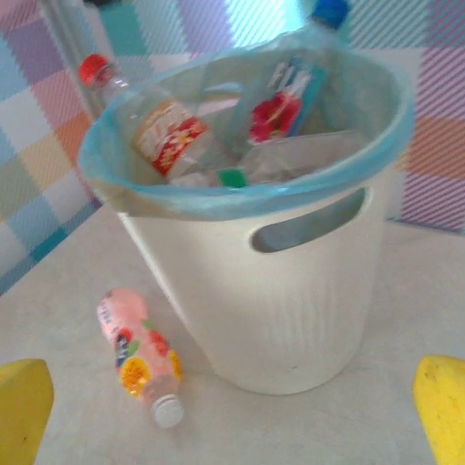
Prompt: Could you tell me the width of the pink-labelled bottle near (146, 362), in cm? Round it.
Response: Something like 6 cm.

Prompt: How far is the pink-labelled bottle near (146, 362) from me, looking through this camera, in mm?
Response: Its depth is about 420 mm.

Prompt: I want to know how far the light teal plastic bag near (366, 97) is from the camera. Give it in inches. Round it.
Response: Its depth is about 13 in.

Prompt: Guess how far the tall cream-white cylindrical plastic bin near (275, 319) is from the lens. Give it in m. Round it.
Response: 0.31 m or so.

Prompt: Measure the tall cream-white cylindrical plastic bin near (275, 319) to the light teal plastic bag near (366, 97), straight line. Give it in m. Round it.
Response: ~0.21 m

